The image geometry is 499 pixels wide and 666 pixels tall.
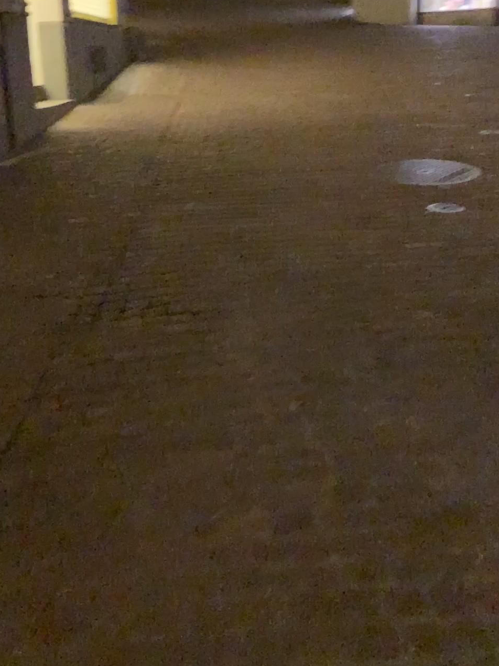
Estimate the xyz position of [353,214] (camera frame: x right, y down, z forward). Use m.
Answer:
(0.59, -0.67, 4.68)

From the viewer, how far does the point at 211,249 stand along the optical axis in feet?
13.7

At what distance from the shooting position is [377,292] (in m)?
3.58

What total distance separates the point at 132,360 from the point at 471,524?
143cm

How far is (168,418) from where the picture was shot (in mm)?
2672

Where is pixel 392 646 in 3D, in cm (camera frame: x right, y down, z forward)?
(30, 66, 176)

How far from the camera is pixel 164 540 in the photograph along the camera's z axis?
6.88 ft

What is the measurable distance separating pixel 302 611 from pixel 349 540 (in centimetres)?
28

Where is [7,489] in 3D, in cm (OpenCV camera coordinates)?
(-68, 44, 234)

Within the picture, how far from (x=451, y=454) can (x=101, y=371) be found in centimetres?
128

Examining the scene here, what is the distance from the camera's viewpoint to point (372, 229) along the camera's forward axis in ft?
14.4

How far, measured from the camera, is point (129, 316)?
3.45m

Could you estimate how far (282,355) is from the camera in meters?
3.05

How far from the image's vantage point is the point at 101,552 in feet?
6.77

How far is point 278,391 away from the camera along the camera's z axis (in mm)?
2809
